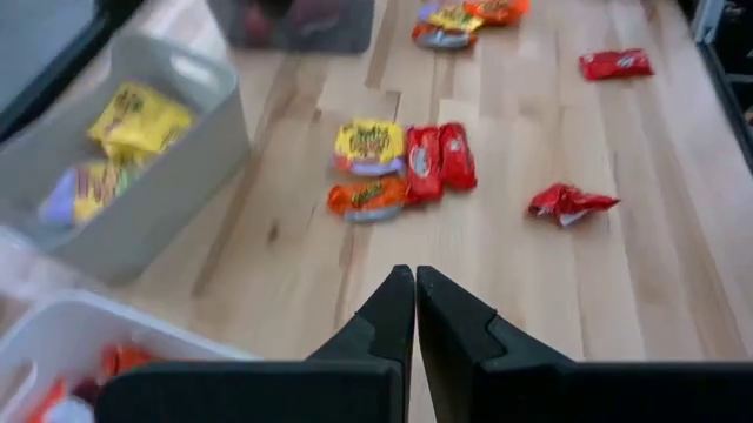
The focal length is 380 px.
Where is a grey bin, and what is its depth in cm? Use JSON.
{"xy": [111, 246], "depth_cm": 26.6}
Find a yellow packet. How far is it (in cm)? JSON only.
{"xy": [145, 121], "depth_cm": 34.2}
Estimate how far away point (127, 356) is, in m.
0.25
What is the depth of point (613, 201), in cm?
32.3
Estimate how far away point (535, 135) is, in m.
0.40
